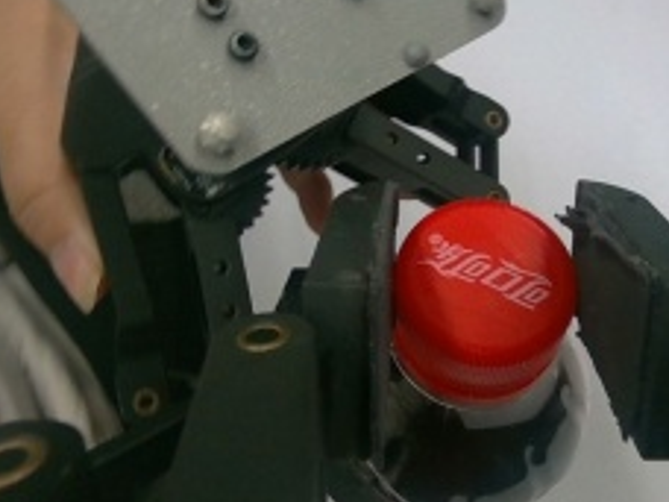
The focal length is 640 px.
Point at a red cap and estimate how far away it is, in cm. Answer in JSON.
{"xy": [482, 268], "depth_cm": 11.2}
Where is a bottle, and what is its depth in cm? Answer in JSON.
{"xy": [491, 400], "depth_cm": 11.6}
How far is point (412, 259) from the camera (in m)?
0.11
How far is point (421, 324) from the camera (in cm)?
10.9
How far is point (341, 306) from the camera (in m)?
0.07
